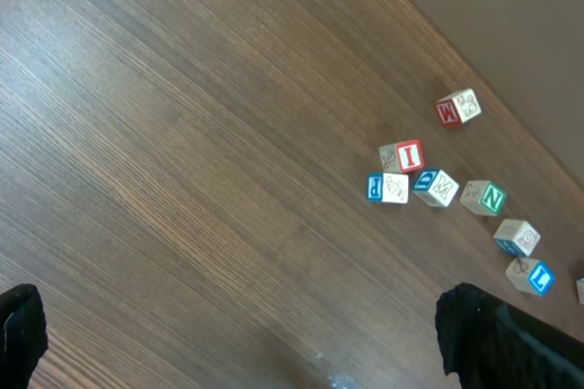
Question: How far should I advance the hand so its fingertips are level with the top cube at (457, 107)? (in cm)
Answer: About 36.8 cm, forward only.

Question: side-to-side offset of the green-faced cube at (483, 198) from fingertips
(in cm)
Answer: Estimate: 25.9 cm to the right.

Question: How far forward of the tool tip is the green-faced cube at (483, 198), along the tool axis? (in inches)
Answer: Looks like 12.8 in.

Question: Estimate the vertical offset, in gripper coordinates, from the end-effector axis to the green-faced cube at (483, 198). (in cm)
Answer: Go 17.0 cm down.

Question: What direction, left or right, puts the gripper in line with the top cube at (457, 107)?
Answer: From what I can see, right.

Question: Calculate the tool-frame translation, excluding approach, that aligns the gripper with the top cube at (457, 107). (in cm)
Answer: It's 23.0 cm to the right and 7.8 cm down.

